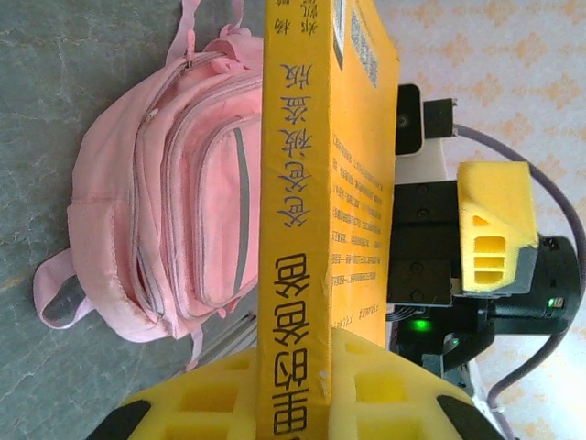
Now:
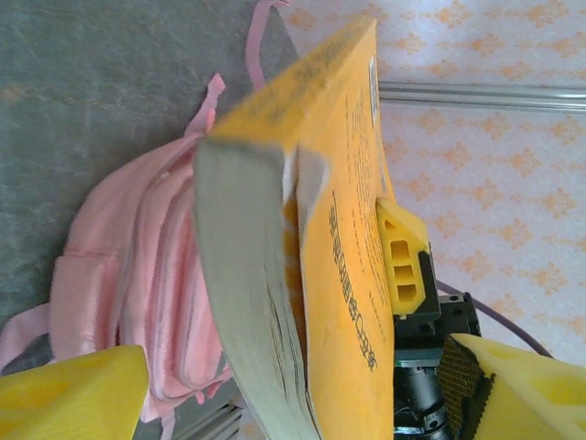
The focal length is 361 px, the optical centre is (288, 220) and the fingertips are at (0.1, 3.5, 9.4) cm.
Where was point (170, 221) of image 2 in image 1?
[168, 157]
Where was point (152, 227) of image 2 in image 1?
[151, 166]
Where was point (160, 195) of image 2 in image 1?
[154, 133]
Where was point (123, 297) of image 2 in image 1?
[136, 236]
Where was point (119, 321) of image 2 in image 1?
[138, 258]
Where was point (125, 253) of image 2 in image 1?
[131, 195]
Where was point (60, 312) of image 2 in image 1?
[82, 256]
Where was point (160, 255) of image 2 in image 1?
[164, 192]
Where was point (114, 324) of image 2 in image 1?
[134, 261]
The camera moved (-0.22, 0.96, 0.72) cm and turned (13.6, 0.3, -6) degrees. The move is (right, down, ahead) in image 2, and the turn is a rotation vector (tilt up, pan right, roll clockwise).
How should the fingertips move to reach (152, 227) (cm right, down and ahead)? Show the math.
In image 1: (151, 166)
Lens distortion: small
With the camera's turn undone = (151, 166) rotated by (-13.6, -0.3, 6) degrees = (152, 238)
Parallax in y = 238 - 227 = 11 px
Pixels from centre = 238 - 220 = 18 px
Depth = (focal length × move down - pixels from centre × move ahead) / parallax = (361 × 0.96 - 18 × 0.72) / 11 = (346.56 - 12.96) / 11 = 333.6 / 11 = 30.3 cm
Right of the camera = (x - centre x) × depth / focal length = (152 - 288) × 30.3 / 361 = -11.4 cm
Down from the camera = (y - centre y) × depth / focal length = (227 - 220) × 30.3 / 361 = 0.6 cm
From the fingertips = (right, down, depth) - fingertips = (-11.4, 0.6, 30.3) - (0.1, 3.5, 9.4) = (-11.5, -2.9, 20.9) cm
Between the fingers? no
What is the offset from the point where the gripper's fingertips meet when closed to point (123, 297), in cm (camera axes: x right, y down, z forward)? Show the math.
In image 1: (136, 236)
Lens distortion: small
With the camera's turn undone = (136, 236) rotated by (-13.6, -0.3, 6) degrees = (123, 307)
Parallax in y = 307 - 297 = 10 px
Pixels from centre = 307 - 220 = 87 px
Depth = (focal length × move down - pixels from centre × move ahead) / parallax = (361 × 0.96 - 87 × 0.72) / 10 = (346.56 - 62.64) / 10 = 283.92 / 10 = 28.4 cm
Right of the camera = (x - centre x) × depth / focal length = (123 - 288) × 28.4 / 361 = -13.0 cm
Down from the camera = (y - centre y) × depth / focal length = (297 - 220) × 28.4 / 361 = 6.1 cm
From the fingertips = (right, down, depth) - fingertips = (-13.0, 6.1, 28.4) - (0.1, 3.5, 9.4) = (-13.1, 2.6, 19.0) cm
Between the fingers? no
